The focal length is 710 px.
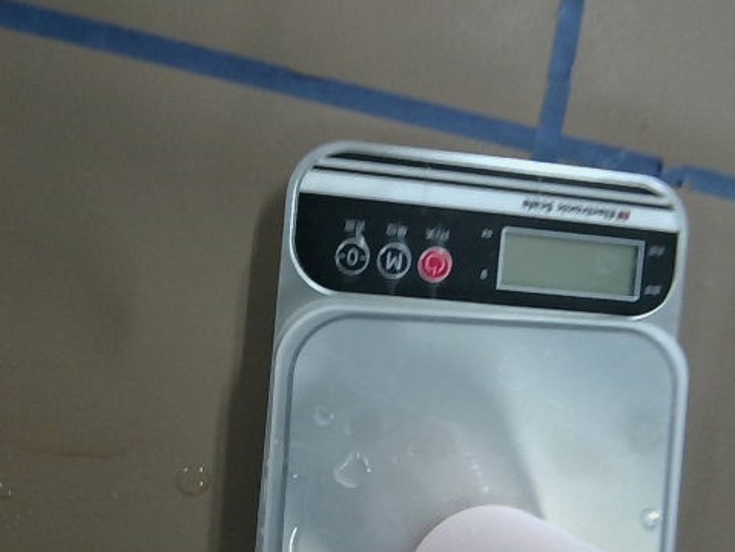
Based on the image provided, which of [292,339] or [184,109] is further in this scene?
[184,109]

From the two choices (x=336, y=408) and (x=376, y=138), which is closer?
(x=336, y=408)

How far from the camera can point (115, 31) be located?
250mm

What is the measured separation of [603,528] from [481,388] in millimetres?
69

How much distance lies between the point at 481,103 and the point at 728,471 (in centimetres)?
18.0

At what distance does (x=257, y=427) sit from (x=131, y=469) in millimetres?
45

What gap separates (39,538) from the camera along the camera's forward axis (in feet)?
0.821

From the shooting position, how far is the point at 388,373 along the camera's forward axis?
0.775 feet

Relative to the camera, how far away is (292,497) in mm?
234

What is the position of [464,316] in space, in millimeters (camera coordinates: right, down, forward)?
(32, 14, 237)

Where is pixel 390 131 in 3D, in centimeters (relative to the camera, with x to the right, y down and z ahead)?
(0.9, -5.3, 26.4)

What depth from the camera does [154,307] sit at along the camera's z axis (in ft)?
0.833

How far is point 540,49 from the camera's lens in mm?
270

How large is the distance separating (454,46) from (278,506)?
0.176 metres

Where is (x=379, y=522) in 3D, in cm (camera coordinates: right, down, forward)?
(0.4, 8.2, 23.8)

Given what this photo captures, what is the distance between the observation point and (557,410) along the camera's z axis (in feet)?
0.801

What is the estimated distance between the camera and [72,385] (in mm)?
251

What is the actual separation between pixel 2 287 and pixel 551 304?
0.624 feet

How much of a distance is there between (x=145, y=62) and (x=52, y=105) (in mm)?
34

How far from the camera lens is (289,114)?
0.259 metres
